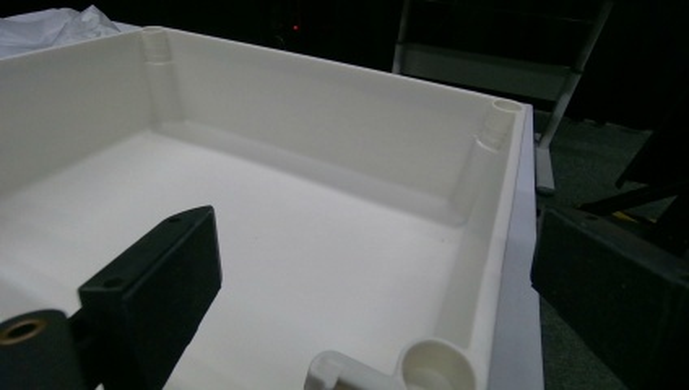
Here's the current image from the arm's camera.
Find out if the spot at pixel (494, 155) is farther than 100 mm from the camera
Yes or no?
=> Yes.
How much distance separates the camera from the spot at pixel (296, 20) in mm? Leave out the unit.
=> 1981
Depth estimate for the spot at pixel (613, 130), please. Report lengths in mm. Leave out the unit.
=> 1965
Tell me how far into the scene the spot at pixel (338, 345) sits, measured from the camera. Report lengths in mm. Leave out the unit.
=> 167
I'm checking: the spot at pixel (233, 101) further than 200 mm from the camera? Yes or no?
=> Yes.
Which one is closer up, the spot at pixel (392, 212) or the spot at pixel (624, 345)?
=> spot at pixel (624, 345)
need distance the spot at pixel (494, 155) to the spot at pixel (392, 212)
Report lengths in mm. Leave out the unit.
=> 75
